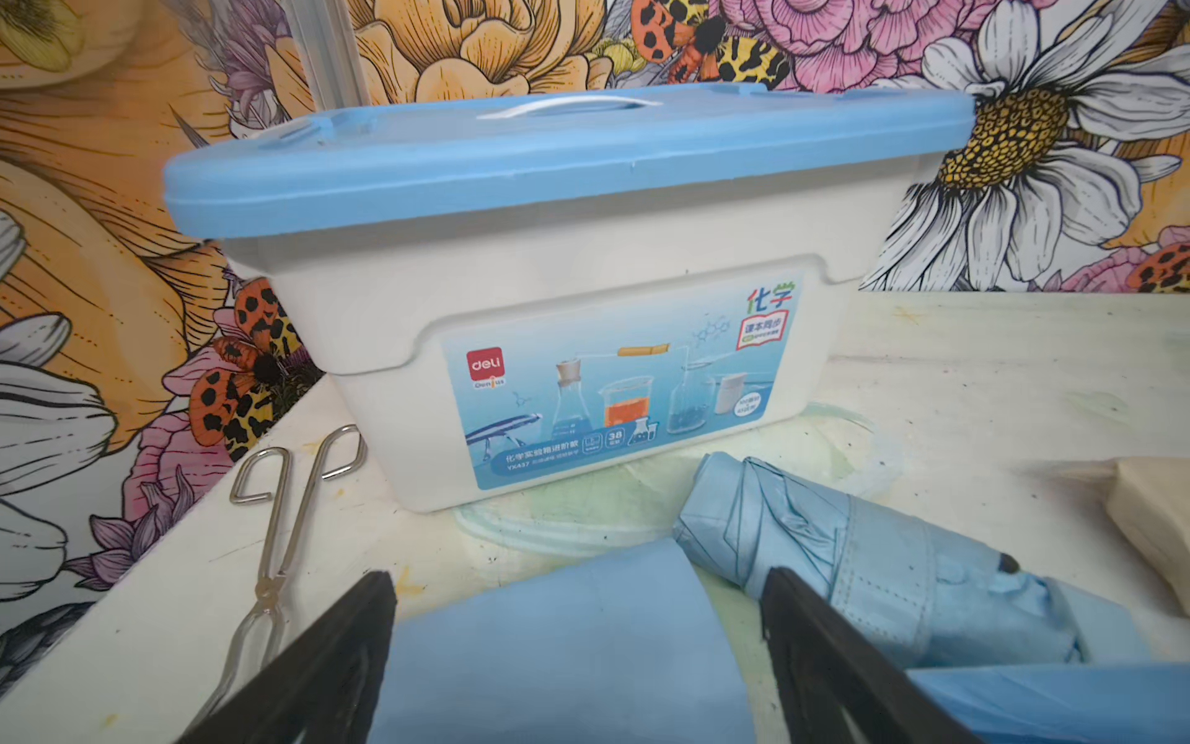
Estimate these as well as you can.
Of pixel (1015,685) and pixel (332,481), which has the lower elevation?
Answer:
pixel (332,481)
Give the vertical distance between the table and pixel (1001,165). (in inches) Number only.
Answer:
4.2
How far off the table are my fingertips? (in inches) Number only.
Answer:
4.1
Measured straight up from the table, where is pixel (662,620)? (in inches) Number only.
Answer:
1.7
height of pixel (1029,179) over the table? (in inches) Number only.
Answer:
3.7
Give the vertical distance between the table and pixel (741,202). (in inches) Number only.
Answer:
6.0
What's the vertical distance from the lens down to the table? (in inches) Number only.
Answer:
7.8
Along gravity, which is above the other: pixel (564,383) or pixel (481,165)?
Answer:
pixel (481,165)
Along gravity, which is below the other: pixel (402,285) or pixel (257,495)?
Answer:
pixel (257,495)
